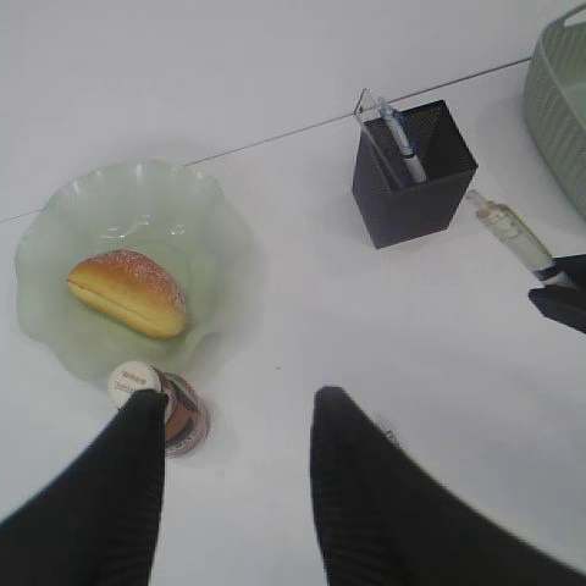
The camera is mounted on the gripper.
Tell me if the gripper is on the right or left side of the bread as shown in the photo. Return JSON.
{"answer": "right"}
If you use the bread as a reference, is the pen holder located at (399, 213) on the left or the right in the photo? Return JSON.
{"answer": "right"}
